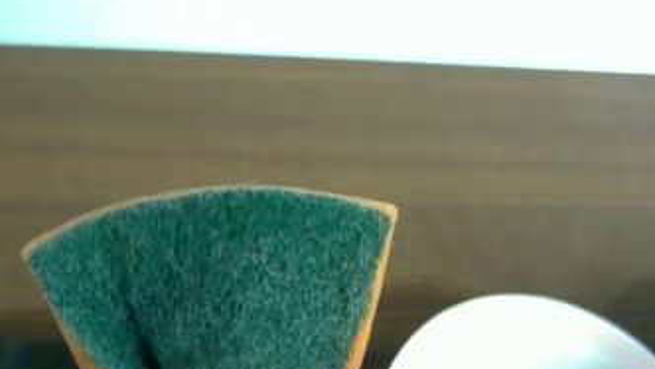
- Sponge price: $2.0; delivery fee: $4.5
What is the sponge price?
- The sponge price is $2.0.
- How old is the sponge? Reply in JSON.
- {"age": null, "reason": "The photo can't show how old it is."}
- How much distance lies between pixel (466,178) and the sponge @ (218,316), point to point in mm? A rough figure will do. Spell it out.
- four hundred ten millimetres
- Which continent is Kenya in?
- Kenya is in Africa.
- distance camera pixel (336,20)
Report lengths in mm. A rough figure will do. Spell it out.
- five hundred nineteen millimetres
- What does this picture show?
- A green scouring sponge with an orange-tan edge and a rounded white object are seen close up in front of a blurry brown surface, with a bright pale area at the top.
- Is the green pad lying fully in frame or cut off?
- It is cut off by the bottom edge of the photo.
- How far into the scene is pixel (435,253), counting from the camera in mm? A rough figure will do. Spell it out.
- four hundred thirty-four millimetres
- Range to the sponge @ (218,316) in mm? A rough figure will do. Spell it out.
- ninety-two millimetres
